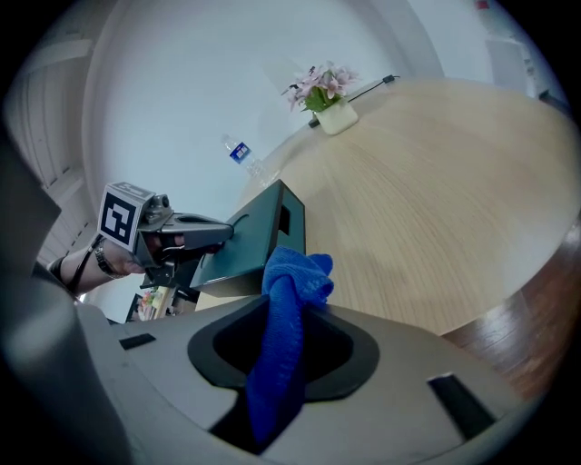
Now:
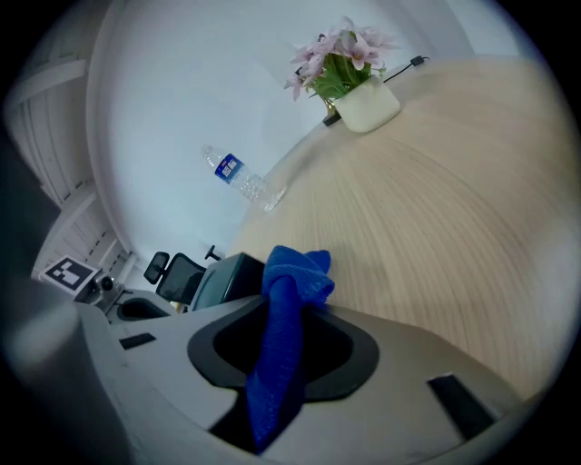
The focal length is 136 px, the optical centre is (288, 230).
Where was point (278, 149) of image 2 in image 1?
[269, 143]
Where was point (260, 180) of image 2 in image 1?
[261, 163]
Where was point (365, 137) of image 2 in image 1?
[333, 137]
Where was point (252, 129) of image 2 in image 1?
[249, 125]
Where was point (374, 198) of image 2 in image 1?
[330, 166]
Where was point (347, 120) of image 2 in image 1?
[323, 125]
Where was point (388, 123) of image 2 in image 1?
[348, 128]
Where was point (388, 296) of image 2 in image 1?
[333, 195]
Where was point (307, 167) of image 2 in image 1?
[295, 156]
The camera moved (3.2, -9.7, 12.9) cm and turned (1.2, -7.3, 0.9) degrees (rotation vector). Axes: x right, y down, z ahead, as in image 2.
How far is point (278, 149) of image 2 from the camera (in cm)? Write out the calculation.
Same point in image 1: (269, 143)
Lens distortion: too large to triangulate
Depth ≈ 73.4 cm
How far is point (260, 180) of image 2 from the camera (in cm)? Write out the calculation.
Same point in image 1: (261, 163)
Lens distortion: small
Without the rotation = (261, 163) rotated by (-1.2, 7.3, -0.9) degrees = (278, 168)
Shift in x = 278 - 260 = 18 px
Pixels from centre = 278 - 288 = -10 px
Depth = (focal length * move right - pixels from centre * move ahead) / shift = (136 * 3.2 - (-10) * 12.9) / 18 = (435.2 - (-129)) / 18 = 564.2 / 18 = 31.3 cm
